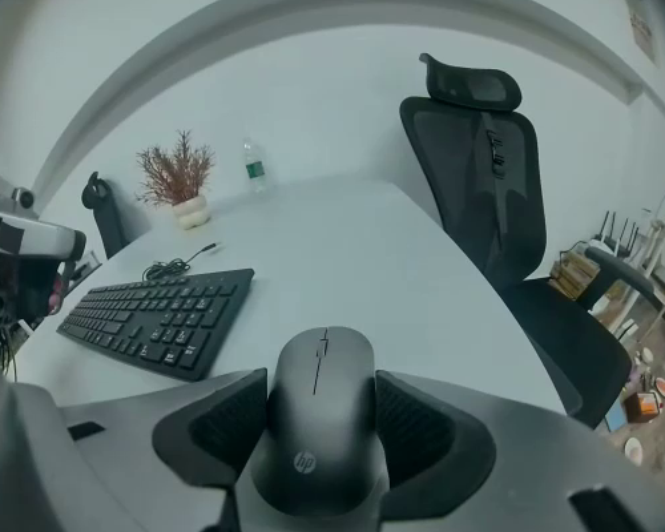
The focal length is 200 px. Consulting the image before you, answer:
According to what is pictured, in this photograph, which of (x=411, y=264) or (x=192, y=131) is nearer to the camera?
(x=411, y=264)

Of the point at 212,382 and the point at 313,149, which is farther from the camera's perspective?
the point at 313,149

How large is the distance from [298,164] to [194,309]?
0.738 metres

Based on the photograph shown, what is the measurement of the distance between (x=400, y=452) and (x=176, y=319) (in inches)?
8.05

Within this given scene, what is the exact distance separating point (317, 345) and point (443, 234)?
0.238 m

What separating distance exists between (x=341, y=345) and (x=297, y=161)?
2.636ft

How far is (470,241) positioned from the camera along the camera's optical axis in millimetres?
480

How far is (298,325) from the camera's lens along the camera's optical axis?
160mm

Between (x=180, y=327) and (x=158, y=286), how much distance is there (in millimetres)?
117

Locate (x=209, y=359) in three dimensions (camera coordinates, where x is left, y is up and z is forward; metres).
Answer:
(0.092, -0.070, 0.126)

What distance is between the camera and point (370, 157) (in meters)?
0.732

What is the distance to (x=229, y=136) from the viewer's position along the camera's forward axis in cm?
68.5

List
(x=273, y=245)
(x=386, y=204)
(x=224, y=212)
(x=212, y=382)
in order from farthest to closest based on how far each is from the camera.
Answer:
(x=224, y=212)
(x=386, y=204)
(x=273, y=245)
(x=212, y=382)

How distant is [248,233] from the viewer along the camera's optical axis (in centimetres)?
36.8

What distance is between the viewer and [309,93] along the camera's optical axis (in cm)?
61.1

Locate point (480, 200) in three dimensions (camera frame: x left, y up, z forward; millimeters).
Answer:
(-391, 177, 460)

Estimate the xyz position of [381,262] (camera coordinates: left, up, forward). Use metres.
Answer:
(-0.054, 0.004, 0.221)

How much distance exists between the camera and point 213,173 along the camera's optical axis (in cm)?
76.4

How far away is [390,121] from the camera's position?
0.656 m

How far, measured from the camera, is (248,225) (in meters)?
0.412

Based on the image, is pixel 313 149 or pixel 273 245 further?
pixel 313 149

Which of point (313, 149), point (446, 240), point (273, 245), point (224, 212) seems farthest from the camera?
point (313, 149)

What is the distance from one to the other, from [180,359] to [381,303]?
0.172 m
